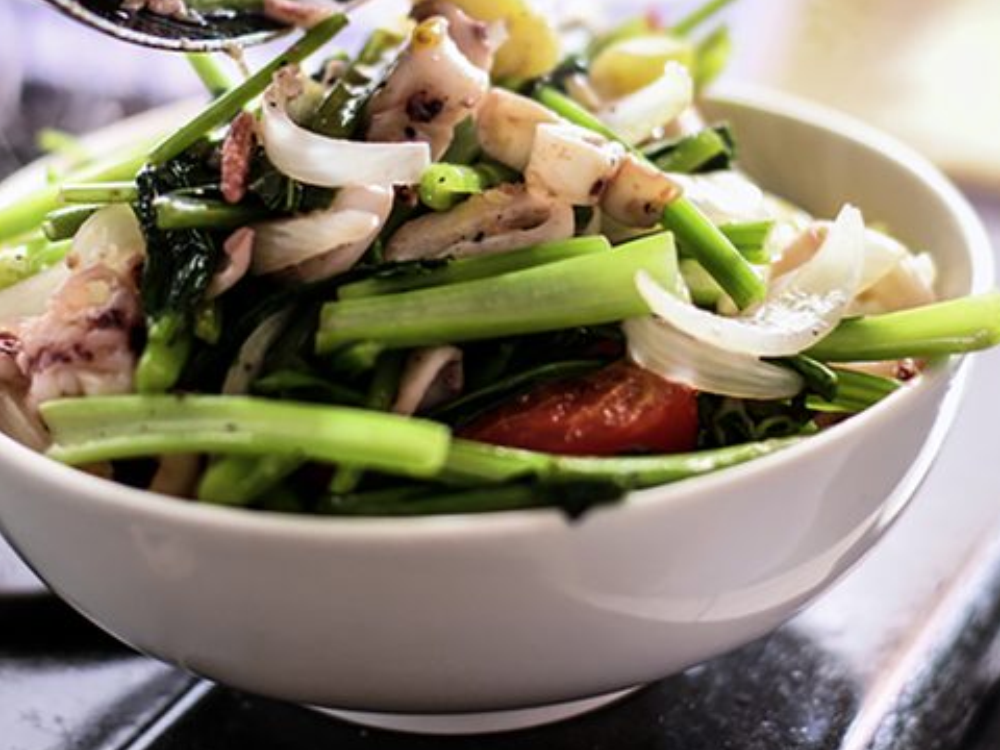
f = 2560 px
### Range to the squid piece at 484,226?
47.3 cm

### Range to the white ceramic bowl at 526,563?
41.8 cm

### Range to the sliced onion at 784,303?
47.4 cm

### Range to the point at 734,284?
47.5 cm

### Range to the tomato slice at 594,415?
45.2 cm

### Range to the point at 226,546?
41.9 cm

